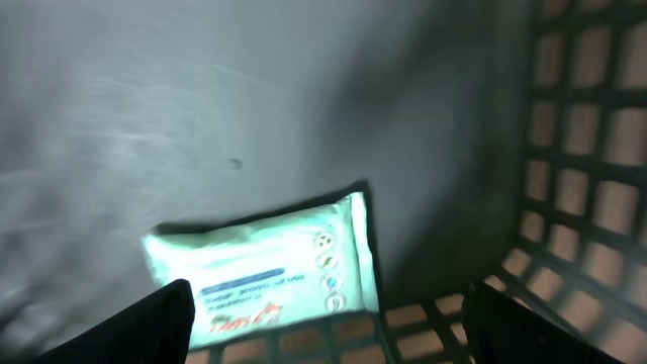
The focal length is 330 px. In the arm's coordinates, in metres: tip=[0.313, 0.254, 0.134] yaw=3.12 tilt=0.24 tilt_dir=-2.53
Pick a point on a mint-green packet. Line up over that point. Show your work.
Mint-green packet: at (277, 271)
Spot straight below the gripper: (289, 181)
Error right in the image ~ -0.010 m
Error up in the image ~ -0.050 m
Image right, in the arm's axes = (cos(yaw), sin(yaw)) = (cos(3.12), sin(3.12)) = (-1.000, 0.022)
Image up, in the arm's axes = (-sin(yaw), cos(yaw)) = (-0.022, -1.000)
Move = error right * image right + error up * image up = -0.010 * (-1.000, 0.022) + (-0.050) * (-0.022, -1.000) = (0.011, 0.050) m
New position = tip + move = (0.313, 0.254) + (0.011, 0.050) = (0.324, 0.304) m
Distance to move = sqrt(0.011**2 + 0.050**2) = 0.051 m
Lined up before moving (within 0.02 m)? 0.051 >= 0.02, so no
